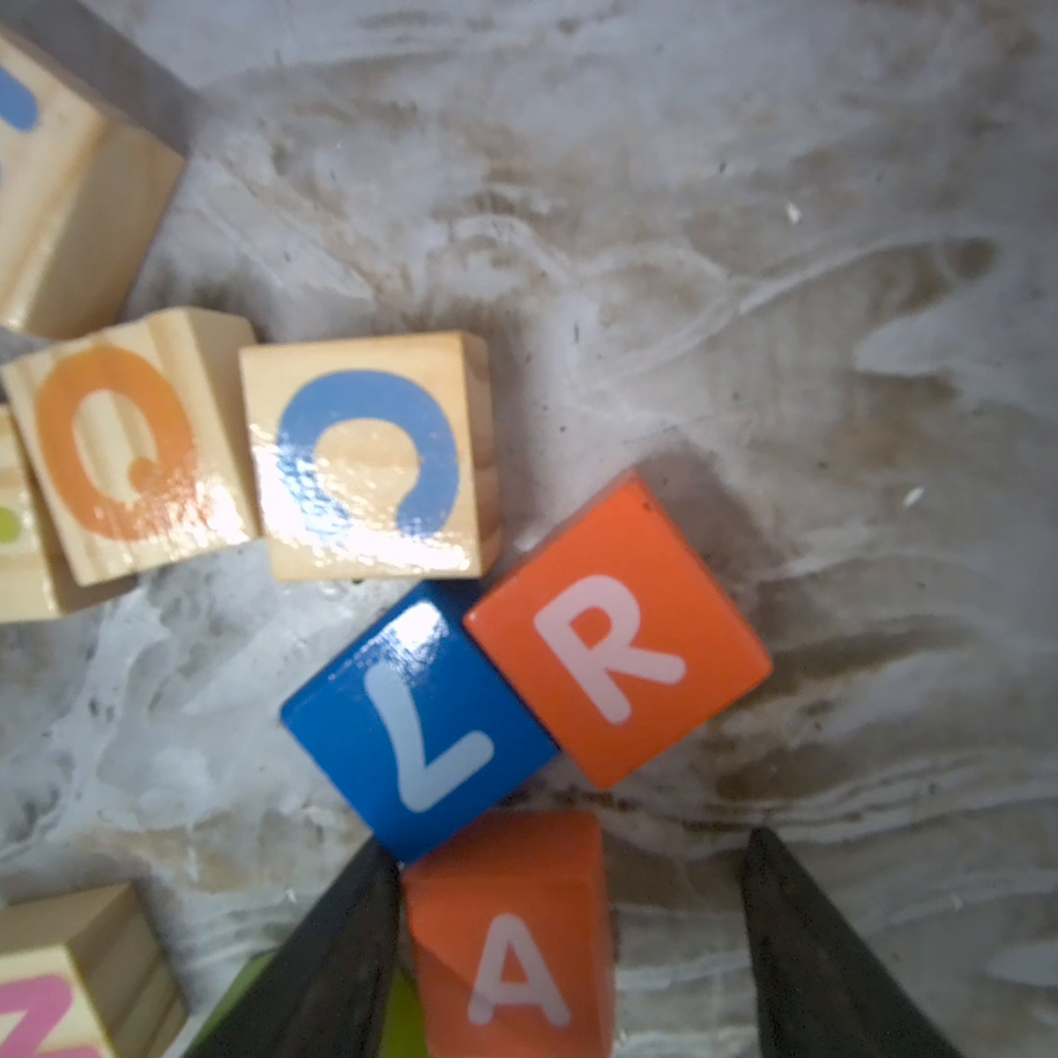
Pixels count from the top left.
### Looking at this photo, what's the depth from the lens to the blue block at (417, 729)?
8.2 cm

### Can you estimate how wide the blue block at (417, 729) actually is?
2.9 cm

